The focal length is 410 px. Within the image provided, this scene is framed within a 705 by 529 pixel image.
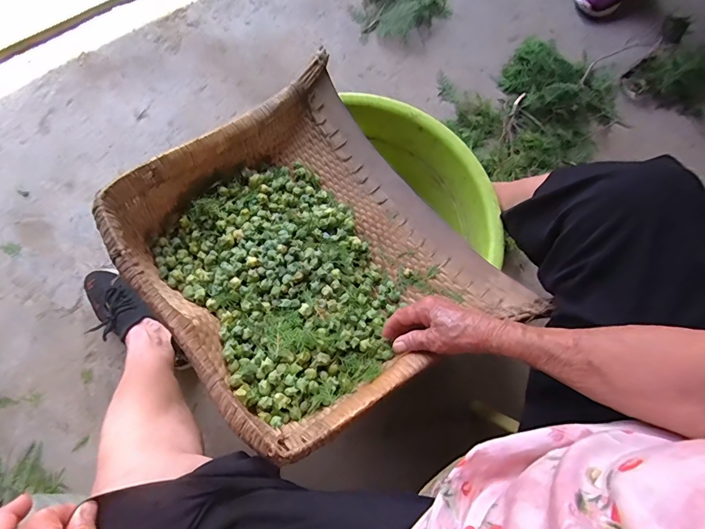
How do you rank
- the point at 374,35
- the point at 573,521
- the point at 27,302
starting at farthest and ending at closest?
1. the point at 374,35
2. the point at 27,302
3. the point at 573,521

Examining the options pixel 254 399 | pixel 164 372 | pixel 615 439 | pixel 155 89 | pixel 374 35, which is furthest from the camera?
pixel 374 35

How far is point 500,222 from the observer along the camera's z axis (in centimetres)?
65.7

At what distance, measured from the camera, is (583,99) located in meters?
0.927

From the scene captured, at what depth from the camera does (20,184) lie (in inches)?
29.96

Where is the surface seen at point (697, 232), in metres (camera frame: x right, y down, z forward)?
(0.315, -0.029, 0.404)

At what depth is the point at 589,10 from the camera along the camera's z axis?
102.7cm

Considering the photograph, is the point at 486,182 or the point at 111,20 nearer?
the point at 486,182

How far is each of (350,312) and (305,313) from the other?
2.30 inches

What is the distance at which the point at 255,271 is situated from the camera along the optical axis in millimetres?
531

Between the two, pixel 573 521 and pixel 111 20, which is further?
pixel 111 20

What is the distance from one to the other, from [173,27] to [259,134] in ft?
1.707

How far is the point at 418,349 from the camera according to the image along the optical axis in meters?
0.488

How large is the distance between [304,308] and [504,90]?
2.534ft

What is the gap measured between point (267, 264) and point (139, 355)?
0.800ft

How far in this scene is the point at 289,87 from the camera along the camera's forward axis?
61.2cm

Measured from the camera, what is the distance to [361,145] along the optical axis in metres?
0.697

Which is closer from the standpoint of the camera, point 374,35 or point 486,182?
point 486,182

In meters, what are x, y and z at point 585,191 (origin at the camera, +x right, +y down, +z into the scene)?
(0.249, -0.079, 0.466)

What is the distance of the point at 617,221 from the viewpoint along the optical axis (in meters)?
0.425

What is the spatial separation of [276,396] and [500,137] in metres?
0.726

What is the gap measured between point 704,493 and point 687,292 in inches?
9.81

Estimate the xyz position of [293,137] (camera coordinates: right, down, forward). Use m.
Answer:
(-0.095, -0.200, 0.649)
